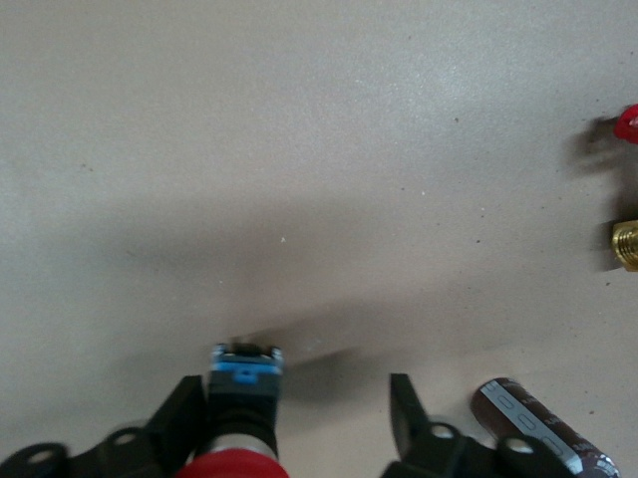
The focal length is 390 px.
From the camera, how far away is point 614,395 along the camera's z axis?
0.204 m

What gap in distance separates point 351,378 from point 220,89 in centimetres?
14.9

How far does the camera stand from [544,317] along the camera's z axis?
19.3cm

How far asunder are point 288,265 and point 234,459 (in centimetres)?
8.5

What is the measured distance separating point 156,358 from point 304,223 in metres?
0.097

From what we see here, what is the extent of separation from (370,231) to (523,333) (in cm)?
9.6

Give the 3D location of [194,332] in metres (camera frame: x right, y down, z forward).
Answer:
(-0.061, 0.042, 0.184)

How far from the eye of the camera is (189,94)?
6.41 inches

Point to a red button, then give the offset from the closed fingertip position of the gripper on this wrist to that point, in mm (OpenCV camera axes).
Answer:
(237, 439), offset (-18, 4, -35)

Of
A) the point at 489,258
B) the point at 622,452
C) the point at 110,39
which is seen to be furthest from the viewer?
the point at 622,452

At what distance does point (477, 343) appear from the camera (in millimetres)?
194

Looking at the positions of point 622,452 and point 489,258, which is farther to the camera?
point 622,452

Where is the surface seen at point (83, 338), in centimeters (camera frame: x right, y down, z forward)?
(-11.3, 4.5, 18.2)

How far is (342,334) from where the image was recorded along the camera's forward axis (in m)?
0.188

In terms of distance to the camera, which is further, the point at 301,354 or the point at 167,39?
the point at 301,354

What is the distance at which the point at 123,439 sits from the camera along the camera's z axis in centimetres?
10.7

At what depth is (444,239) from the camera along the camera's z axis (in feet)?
0.597

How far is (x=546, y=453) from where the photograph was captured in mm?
98
